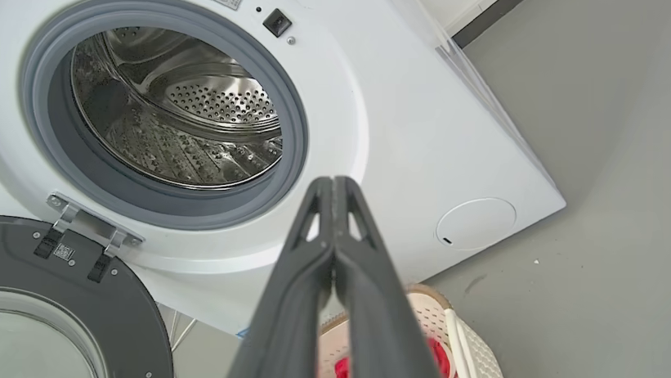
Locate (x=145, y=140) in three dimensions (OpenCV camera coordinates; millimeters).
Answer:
(-394, -101, 825)

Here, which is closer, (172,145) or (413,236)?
(413,236)

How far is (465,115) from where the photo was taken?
471 mm

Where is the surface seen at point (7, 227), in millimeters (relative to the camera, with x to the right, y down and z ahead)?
(-424, 51, 508)

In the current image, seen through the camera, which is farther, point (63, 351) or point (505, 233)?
point (505, 233)

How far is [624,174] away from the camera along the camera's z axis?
0.585 meters

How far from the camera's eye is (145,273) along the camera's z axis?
2.183 ft

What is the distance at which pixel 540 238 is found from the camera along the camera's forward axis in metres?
0.628

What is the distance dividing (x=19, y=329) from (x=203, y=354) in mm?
755

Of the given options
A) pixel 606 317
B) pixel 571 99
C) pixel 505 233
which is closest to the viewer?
pixel 606 317

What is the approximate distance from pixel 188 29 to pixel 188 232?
32.6 centimetres

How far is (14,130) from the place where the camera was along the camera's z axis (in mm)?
492

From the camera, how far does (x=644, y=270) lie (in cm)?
50.7

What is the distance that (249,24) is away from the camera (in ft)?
1.338

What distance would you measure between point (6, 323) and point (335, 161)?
1.477 feet

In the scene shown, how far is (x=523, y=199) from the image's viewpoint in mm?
573

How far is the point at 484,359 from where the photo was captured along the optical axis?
1.622 ft

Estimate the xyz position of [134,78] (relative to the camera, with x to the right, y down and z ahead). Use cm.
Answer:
(-43.4, -23.6, 84.8)

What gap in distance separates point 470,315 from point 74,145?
0.627 meters

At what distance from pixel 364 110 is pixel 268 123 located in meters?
0.520

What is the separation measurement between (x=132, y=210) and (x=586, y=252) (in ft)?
2.121

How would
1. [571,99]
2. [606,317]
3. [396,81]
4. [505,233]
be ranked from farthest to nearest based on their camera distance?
[571,99] → [505,233] → [606,317] → [396,81]

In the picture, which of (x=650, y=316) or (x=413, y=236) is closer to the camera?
(x=650, y=316)
